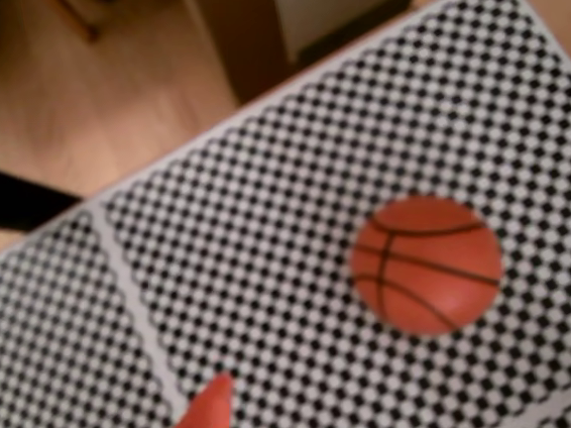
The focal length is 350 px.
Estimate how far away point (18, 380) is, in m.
0.21
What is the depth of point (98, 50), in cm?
85.6
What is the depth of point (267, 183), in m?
0.20
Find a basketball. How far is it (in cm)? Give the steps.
Pixel: (426, 259)
Opposite edges: (377, 314), (475, 216)
Size in pixels = √((475 - 377)² + (314 - 216)²) = 139 px
Real size ≈ 5.5 cm
Distance from the camera = focal length · real size / size in pixels = 350 · 5.5 / 139 = 13.8 cm
